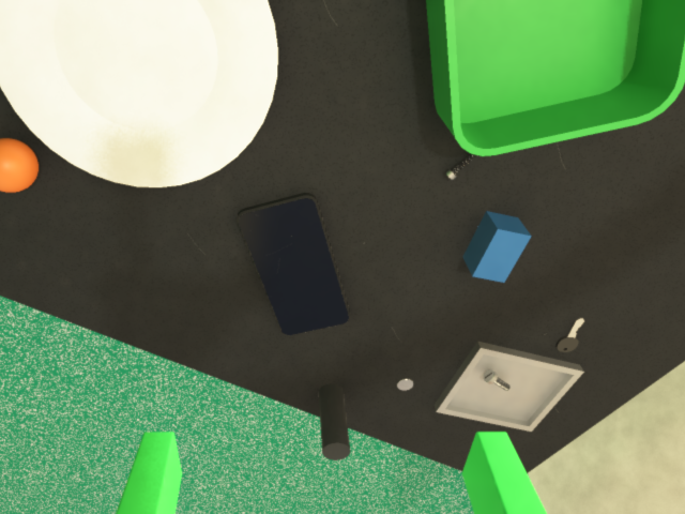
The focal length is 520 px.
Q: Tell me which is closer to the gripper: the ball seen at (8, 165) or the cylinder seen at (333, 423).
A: Pretty sure it's the ball.
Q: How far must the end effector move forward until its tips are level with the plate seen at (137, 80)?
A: Estimated 33.0 cm.
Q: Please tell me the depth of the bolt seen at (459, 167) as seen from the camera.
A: Around 43.7 cm.
